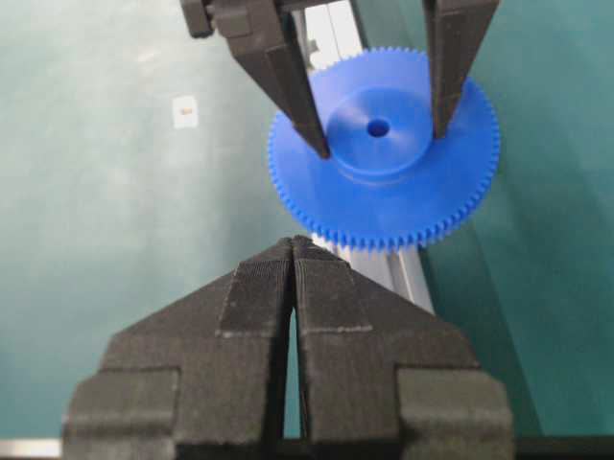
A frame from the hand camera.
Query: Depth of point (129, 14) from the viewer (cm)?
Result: I'd estimate 54.4 cm.
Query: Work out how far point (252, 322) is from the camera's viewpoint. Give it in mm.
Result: Around 101 mm.
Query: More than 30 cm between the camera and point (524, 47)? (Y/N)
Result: Y.
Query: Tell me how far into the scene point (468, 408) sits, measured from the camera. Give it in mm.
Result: Estimated at 79 mm.
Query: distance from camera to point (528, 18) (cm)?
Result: The camera is 49.0 cm from point (528, 18).
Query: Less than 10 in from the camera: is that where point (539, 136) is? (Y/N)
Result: N.
